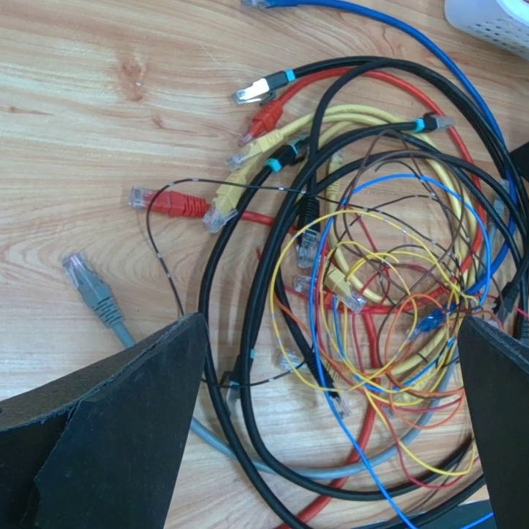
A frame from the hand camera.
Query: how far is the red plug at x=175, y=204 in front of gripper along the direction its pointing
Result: The fingertips would come level with the red plug at x=175, y=204 after a forward move of 126 millimeters.
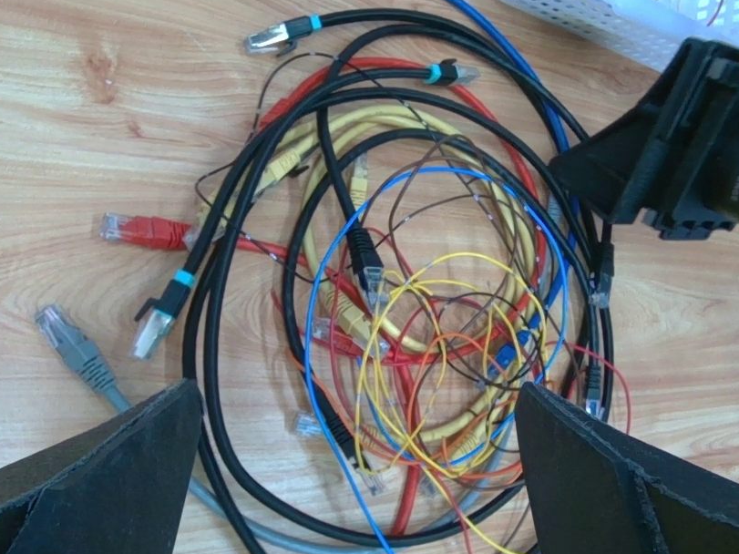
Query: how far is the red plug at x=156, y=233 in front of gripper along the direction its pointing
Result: The fingertips would come level with the red plug at x=156, y=233 after a forward move of 123 millimeters.
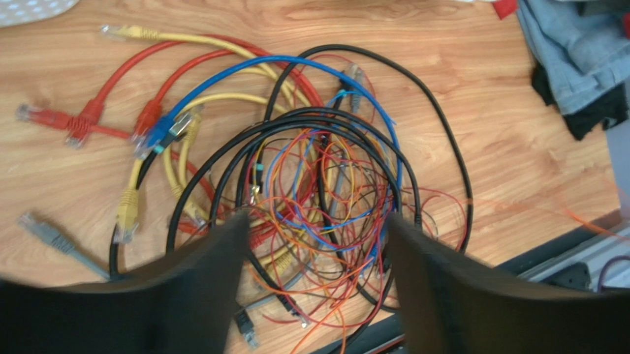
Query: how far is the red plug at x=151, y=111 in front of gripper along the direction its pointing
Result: The fingertips would come level with the red plug at x=151, y=111 after a forward move of 141 millimeters.
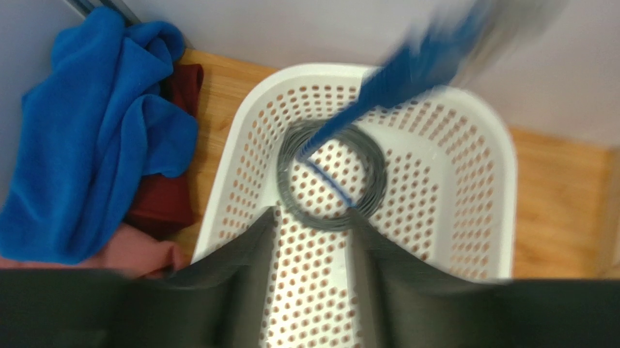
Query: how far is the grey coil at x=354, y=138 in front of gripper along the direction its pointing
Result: The fingertips would come level with the grey coil at x=354, y=138 after a forward move of 168 millimeters.
